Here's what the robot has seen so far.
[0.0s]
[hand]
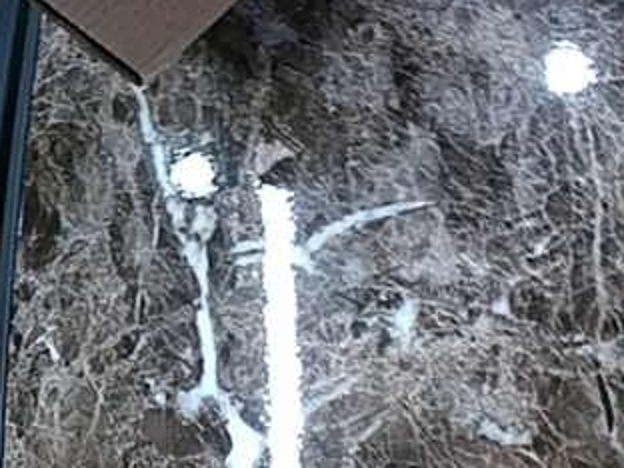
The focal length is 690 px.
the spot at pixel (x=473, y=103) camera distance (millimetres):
225
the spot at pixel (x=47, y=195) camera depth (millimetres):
287
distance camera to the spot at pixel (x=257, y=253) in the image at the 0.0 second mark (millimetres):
241
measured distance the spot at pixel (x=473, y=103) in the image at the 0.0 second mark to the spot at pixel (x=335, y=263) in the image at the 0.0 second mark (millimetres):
70
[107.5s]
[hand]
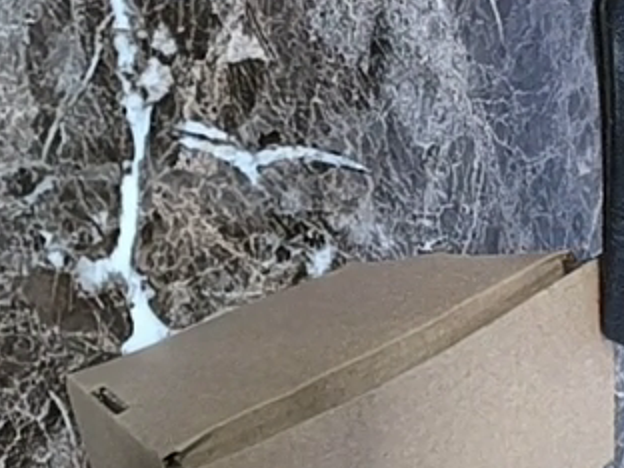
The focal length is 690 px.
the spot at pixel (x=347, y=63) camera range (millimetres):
251
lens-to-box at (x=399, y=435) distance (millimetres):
126
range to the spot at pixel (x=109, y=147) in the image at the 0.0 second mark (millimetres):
281
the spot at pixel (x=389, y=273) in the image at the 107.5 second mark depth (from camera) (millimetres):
213
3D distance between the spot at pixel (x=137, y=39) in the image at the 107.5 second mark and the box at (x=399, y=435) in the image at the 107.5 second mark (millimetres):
153
